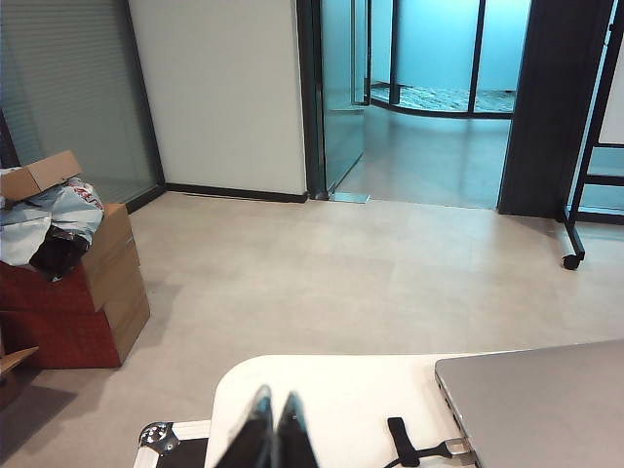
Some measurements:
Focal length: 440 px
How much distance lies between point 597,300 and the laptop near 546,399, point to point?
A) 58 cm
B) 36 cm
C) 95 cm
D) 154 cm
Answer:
D
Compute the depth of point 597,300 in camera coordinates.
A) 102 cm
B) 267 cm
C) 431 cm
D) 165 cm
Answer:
D
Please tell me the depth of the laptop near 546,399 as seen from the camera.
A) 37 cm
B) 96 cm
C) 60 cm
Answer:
A
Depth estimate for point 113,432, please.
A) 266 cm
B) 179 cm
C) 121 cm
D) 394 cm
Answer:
C
